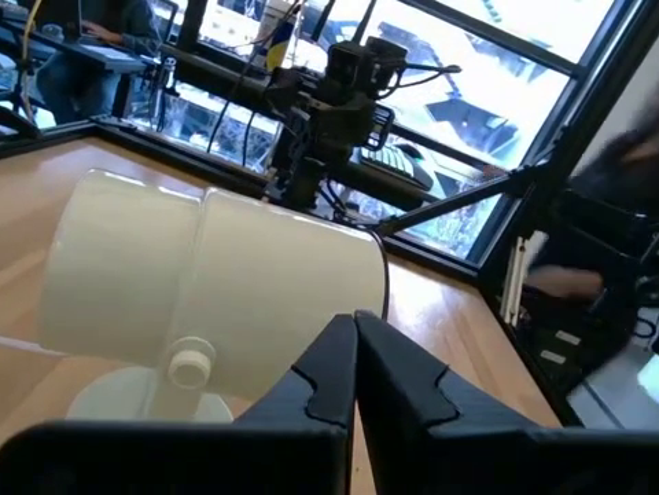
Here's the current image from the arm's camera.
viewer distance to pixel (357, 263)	23.6 centimeters
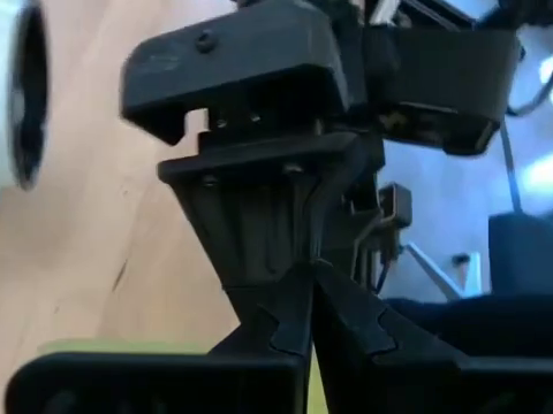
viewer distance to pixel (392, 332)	6.4 centimeters
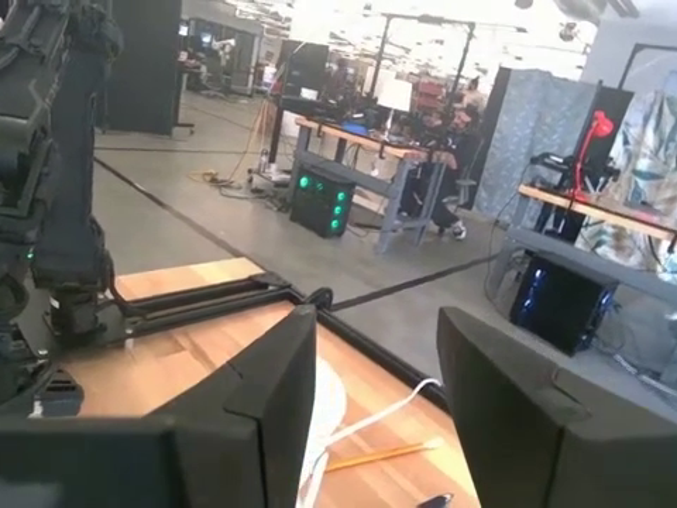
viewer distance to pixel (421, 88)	383.3 centimeters
